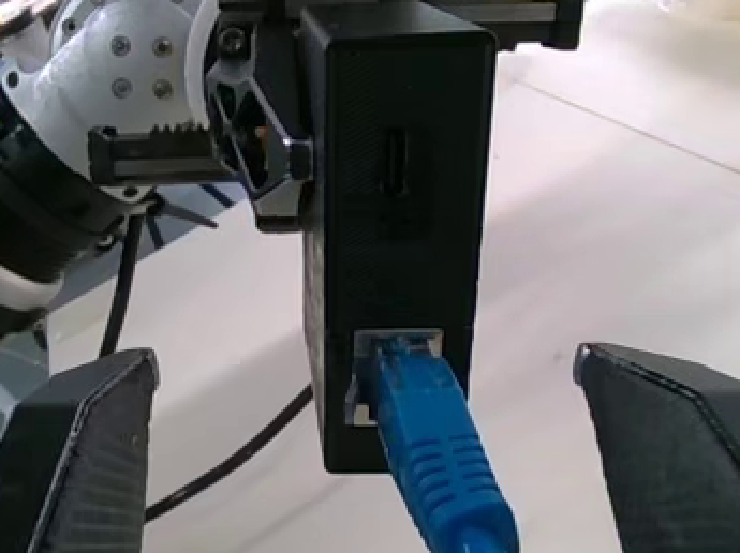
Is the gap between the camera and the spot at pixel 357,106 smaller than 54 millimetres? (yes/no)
No.
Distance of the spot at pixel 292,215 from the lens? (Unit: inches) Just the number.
5.9
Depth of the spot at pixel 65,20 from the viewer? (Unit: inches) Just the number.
9.5
